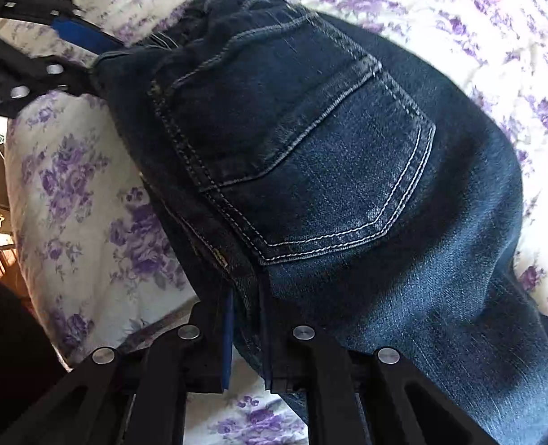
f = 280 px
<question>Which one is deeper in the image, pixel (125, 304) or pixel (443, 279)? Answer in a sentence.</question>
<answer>Of pixel (443, 279) and pixel (125, 304), the one sitting further away is pixel (125, 304).</answer>
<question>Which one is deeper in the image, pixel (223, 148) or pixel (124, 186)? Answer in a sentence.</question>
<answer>Of pixel (124, 186) and pixel (223, 148), the one sitting further away is pixel (124, 186).</answer>
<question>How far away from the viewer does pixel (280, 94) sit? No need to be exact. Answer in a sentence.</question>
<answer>From the lens, pixel (280, 94) is about 0.10 metres away.</answer>
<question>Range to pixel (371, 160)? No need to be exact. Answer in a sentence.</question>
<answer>The depth of pixel (371, 160) is 0.10 metres.</answer>
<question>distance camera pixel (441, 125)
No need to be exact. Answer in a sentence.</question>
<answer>Pixel (441, 125) is at a depth of 0.10 metres.</answer>
